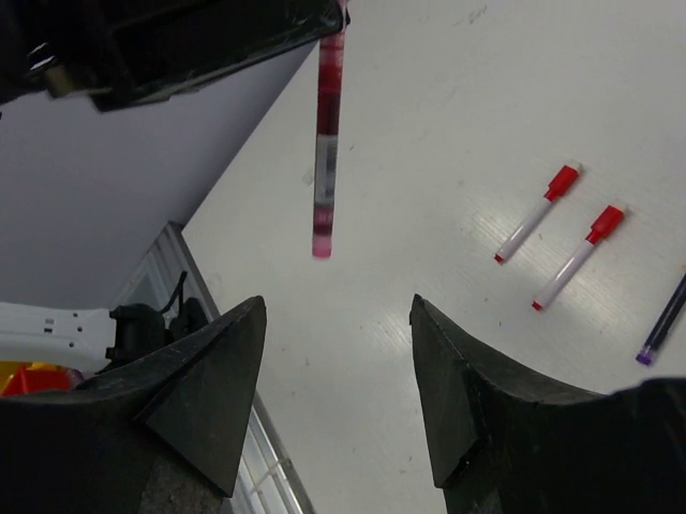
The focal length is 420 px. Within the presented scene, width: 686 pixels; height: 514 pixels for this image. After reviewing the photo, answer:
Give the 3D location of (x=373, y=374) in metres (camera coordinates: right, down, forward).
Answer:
(0.024, 0.126, 0.444)

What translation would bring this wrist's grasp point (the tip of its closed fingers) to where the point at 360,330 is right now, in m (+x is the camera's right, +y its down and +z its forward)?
(0.016, 0.066, 0.320)

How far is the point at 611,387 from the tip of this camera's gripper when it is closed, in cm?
27.8

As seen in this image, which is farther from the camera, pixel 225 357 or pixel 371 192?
pixel 371 192

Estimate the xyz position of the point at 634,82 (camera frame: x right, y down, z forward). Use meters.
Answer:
(0.254, -0.154, 0.373)

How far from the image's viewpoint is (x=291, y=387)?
50.6 centimetres

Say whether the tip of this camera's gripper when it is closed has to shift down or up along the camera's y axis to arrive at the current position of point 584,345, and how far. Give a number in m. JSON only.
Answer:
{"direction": "down", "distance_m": 0.055}

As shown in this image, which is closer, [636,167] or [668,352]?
[668,352]

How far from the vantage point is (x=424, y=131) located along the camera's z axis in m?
0.496

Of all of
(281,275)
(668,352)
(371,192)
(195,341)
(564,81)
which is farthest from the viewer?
(281,275)

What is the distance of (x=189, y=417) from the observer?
0.082 metres

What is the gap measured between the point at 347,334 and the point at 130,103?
366 millimetres

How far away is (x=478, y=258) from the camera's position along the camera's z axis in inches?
16.21

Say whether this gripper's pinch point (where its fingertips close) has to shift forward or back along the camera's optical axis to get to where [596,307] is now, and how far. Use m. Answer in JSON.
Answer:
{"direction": "forward", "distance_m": 0.190}

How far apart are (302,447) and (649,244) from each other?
393 millimetres

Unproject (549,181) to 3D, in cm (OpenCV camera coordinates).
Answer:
(18.6, -6.9, 39.3)

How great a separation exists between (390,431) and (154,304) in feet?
1.657

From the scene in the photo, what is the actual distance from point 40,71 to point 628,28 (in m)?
0.467

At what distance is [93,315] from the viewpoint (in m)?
0.479

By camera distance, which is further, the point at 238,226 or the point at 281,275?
the point at 238,226

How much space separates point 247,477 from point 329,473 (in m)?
0.124

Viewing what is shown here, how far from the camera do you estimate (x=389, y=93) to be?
1.801 feet

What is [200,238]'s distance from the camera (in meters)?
0.718

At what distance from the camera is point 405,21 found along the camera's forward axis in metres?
0.571

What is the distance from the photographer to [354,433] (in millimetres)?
437

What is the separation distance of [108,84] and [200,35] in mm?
37

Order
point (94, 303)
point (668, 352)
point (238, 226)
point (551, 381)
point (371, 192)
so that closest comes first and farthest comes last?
1. point (551, 381)
2. point (668, 352)
3. point (371, 192)
4. point (238, 226)
5. point (94, 303)
